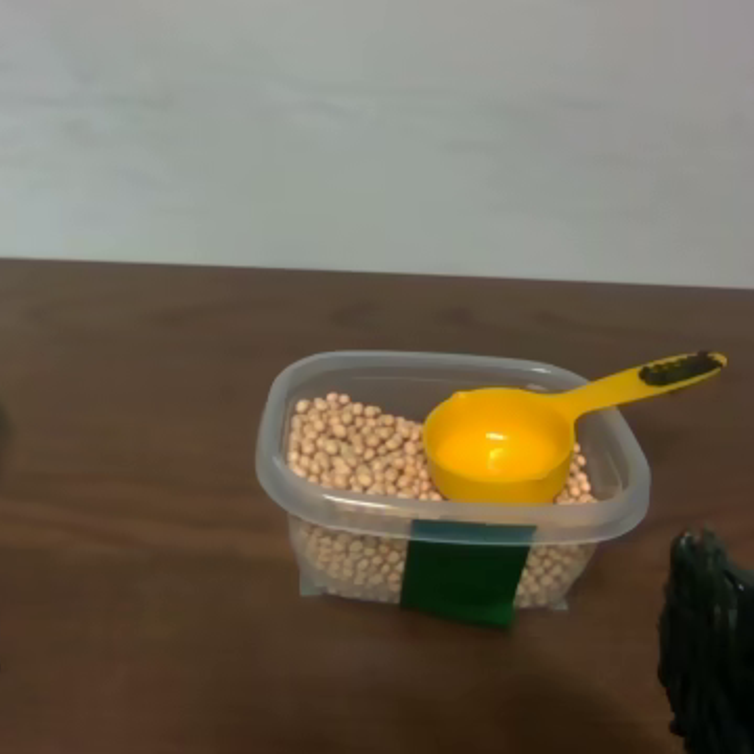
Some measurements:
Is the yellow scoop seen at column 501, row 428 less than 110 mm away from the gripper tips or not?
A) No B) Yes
A
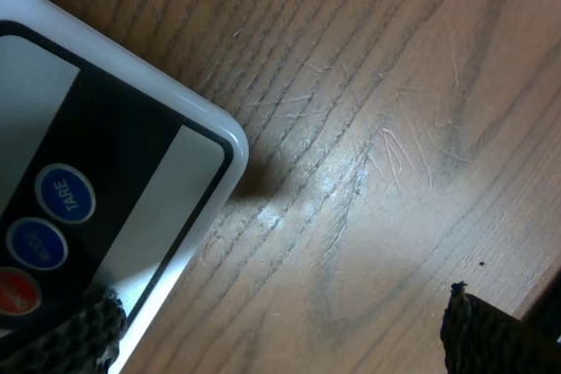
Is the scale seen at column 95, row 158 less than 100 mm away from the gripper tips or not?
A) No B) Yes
B
